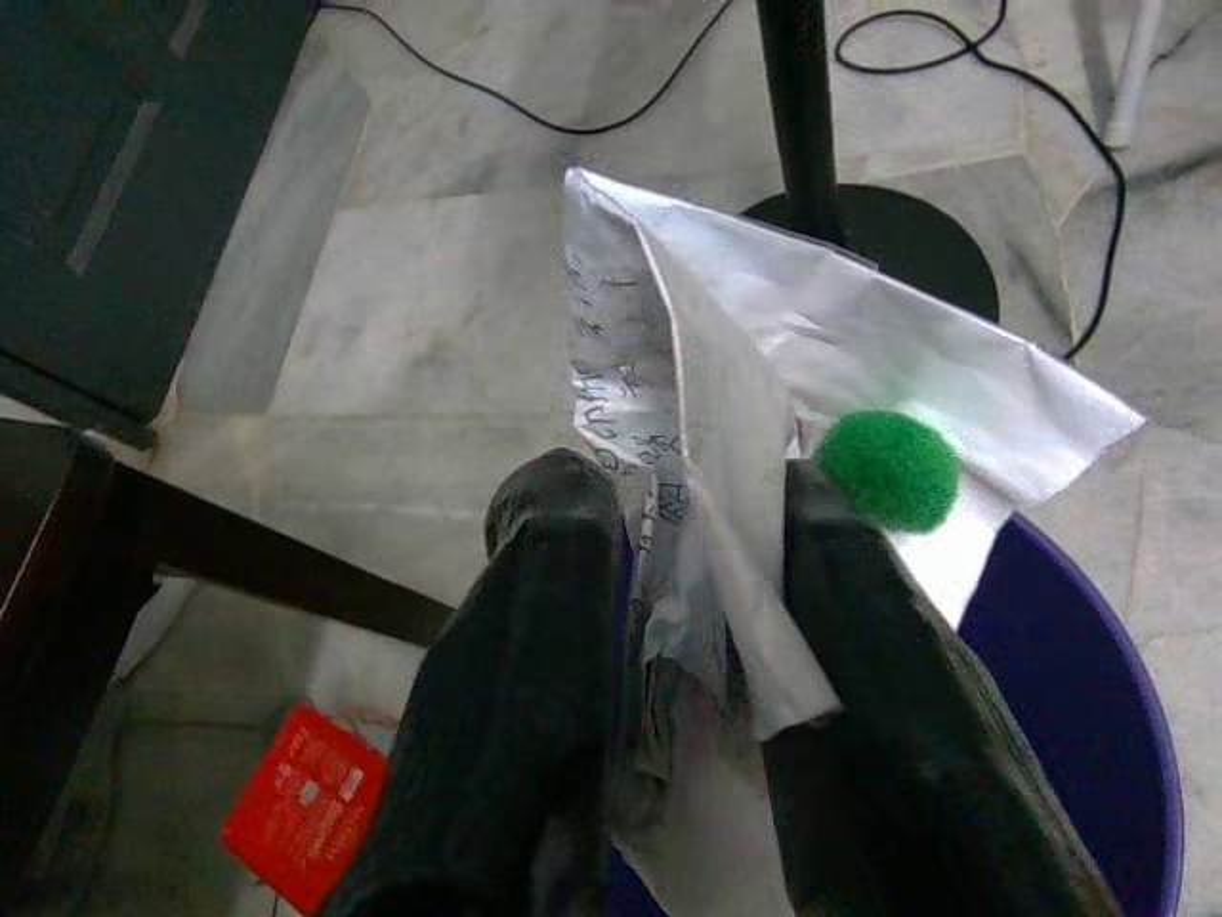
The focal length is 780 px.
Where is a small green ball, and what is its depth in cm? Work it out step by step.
Pixel: (888, 463)
Endpoints: (825, 439), (954, 497)
Apparent span = √((954 - 825)² + (497 - 439)²) = 141 px
Physical span ≈ 1.7 cm
Depth = focal length · physical span / apparent span = 780 · 1.7 / 141 = 9.4 cm
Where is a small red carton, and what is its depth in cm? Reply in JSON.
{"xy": [298, 820], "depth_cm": 58.4}
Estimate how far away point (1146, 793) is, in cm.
29.3
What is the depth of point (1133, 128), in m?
0.685
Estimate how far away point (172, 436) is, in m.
0.919
